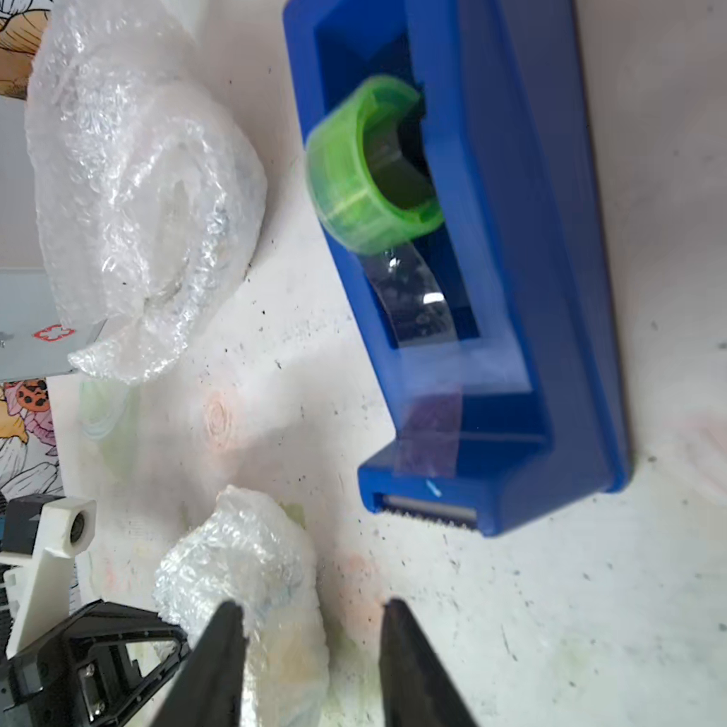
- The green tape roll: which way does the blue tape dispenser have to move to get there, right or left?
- left
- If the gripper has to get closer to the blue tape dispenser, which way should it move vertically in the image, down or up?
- up
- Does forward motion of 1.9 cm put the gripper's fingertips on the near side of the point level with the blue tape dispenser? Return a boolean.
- true
